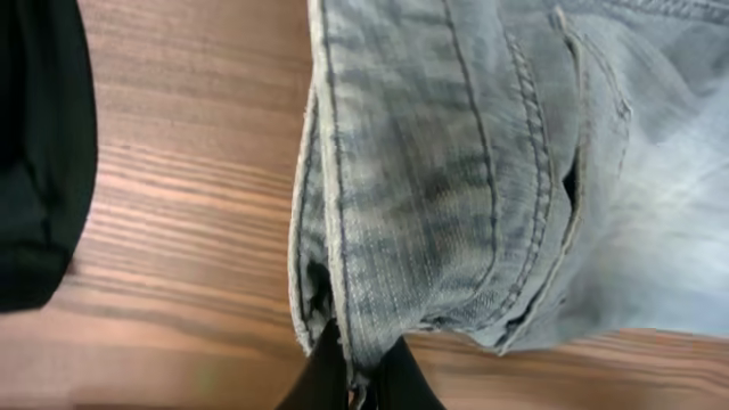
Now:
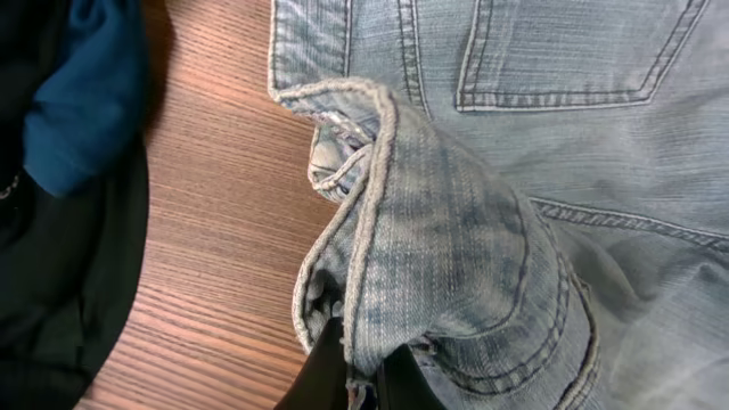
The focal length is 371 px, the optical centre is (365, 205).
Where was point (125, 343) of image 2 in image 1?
[99, 212]
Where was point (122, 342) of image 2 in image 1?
[95, 211]
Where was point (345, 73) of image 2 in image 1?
out of view
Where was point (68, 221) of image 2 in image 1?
out of view
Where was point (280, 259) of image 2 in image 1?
[269, 96]
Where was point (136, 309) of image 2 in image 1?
[102, 172]
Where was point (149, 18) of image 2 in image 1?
out of view
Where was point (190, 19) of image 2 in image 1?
out of view
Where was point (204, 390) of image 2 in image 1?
[201, 252]
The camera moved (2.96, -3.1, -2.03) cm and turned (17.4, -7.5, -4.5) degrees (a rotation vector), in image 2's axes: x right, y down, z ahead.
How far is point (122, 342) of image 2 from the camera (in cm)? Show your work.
In image 1: (95, 211)
Lens distortion: small
Without the rotation = (95, 211) rotated by (-17.4, 7.5, 4.5) degrees = (150, 303)
Parallax in y = 303 - 342 = -39 px
Pixels from centre = 303 - 205 = 98 px
Depth = (focal length * move down - pixels from centre * move ahead) / parallax = (371 * (-3.1) - 98 * (-2.03)) / (-39) = (-1150.1 - (-198.94)) / (-39) = -951.16 / (-39) = 24.4 cm
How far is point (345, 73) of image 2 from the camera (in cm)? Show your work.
In image 1: out of view, so can't triangulate
Depth ≈ 20.6 cm
